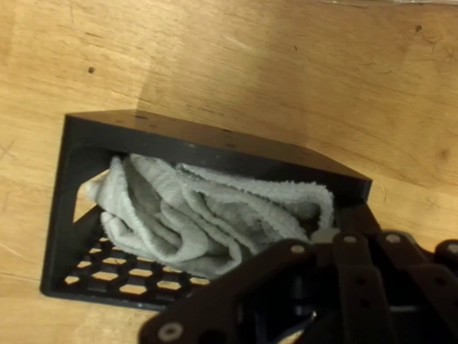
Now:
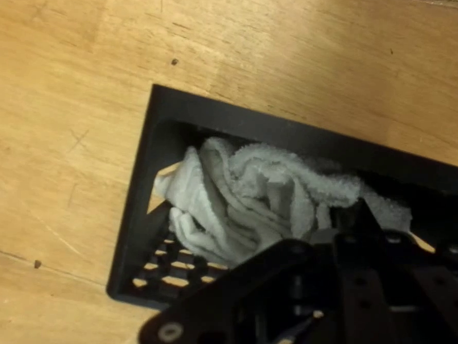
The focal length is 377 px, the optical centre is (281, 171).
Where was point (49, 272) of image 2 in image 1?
out of view
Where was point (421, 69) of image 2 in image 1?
[324, 62]
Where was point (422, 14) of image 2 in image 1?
[321, 12]
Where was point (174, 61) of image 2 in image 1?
[90, 69]
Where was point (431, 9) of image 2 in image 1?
[329, 7]
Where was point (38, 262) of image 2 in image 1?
out of view
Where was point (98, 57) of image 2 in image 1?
[15, 70]
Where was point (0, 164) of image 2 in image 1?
out of view
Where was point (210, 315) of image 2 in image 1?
on the gripper
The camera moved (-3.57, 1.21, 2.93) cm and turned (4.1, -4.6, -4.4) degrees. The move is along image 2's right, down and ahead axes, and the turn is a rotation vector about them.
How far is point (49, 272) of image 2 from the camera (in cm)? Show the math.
In image 1: out of view, so can't triangulate
Estimated depth ≈ 26.3 cm
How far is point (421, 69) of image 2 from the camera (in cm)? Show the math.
In image 1: (324, 62)
Lens distortion: small
Corrected for the turn = (324, 62) rotated by (-4.1, 4.6, 4.4) degrees = (361, 94)
Parallax in x = 361 - 421 = -60 px
Pixels from centre = 361 - 281 = 80 px
Depth = (focal length * move right - pixels from centre * move ahead) / parallax = (377 * (-3.57) - 80 * 2.93) / (-60) = (-1345.89 - 234.4) / (-60) = -1580.29 / (-60) = 26.3 cm
